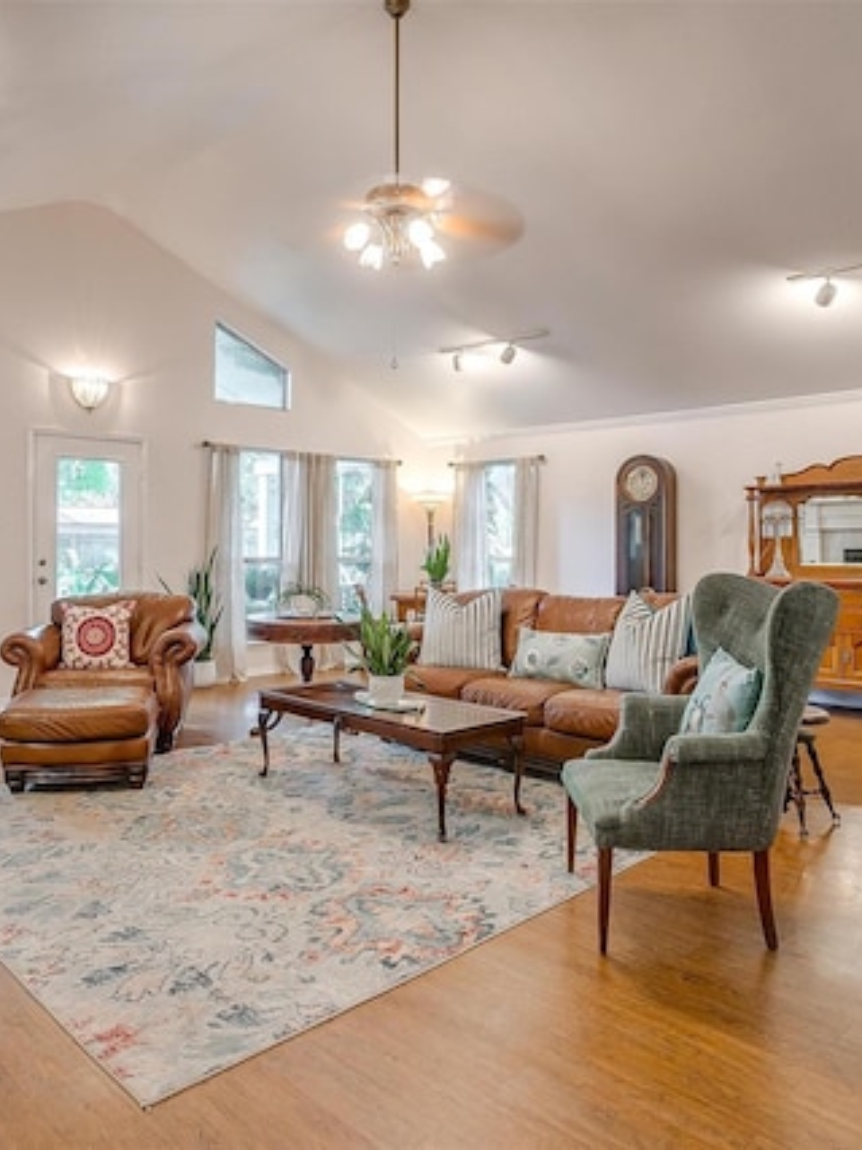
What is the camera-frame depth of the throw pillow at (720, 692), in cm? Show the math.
Edges: (723, 648), (686, 735)
Physical size across the view ≈ 31.0 cm
Size in the image = √((723 − 686)² + (735 − 648)²) = 95 px
Focal length ≈ 830 px
Distance = focal length × physical size / size in the image = 830 × 31.0 / 95 = 270.8 cm
